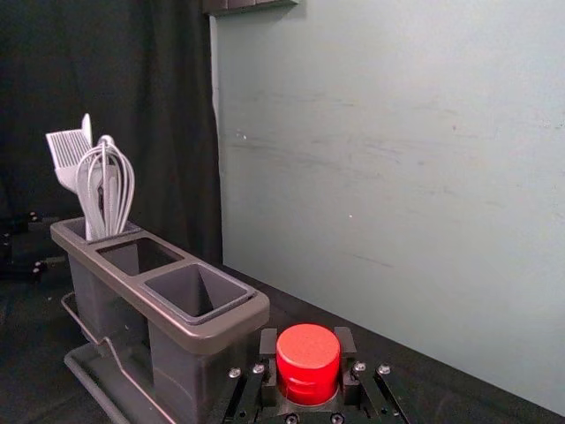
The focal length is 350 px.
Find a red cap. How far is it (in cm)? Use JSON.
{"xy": [306, 346], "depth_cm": 13.5}
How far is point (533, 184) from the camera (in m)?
0.562
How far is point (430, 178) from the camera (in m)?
0.658
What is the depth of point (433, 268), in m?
0.696
